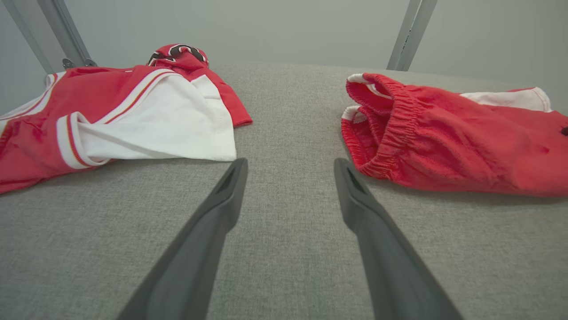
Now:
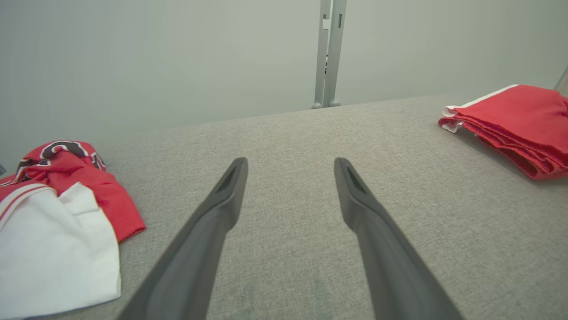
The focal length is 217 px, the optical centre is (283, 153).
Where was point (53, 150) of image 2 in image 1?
[180, 49]
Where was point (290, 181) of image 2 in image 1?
hidden
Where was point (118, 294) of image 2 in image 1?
[235, 158]
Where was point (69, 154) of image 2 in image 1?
[192, 56]
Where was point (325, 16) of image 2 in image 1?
out of view
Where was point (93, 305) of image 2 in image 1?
[217, 161]
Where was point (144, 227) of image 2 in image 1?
[251, 122]
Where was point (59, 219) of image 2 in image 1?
[191, 97]
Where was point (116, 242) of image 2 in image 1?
[232, 125]
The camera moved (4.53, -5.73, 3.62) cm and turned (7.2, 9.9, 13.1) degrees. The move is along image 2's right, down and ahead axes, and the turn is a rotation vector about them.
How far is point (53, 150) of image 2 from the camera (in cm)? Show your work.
In image 1: (180, 49)
Lens distortion: too large to triangulate
Estimated depth ≈ 22.0 cm
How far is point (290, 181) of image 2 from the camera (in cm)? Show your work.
In image 1: hidden, so can't triangulate
Estimated depth ≈ 23.4 cm
